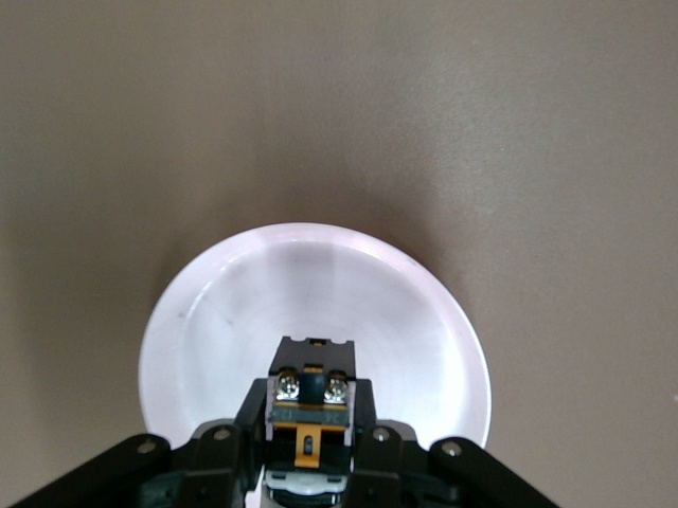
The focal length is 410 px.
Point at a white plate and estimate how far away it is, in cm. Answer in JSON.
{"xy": [302, 280], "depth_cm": 21.3}
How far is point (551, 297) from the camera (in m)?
0.206
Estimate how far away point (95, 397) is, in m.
0.247
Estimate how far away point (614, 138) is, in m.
0.190
